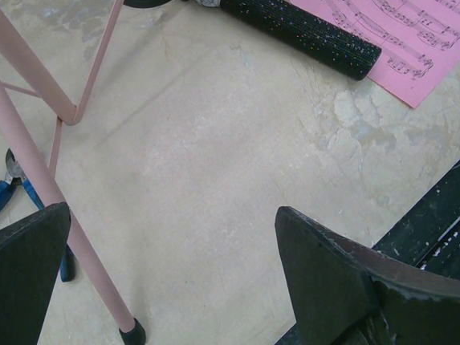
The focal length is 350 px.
**Question:** Which side should I shove the black mic from, left or right, so it slides out of the frame across the more distant side edge?
**Answer:** right

**Question:** If only the right half of the picture were blacked out, would the black mic be mostly blacked out too?
**Answer:** yes

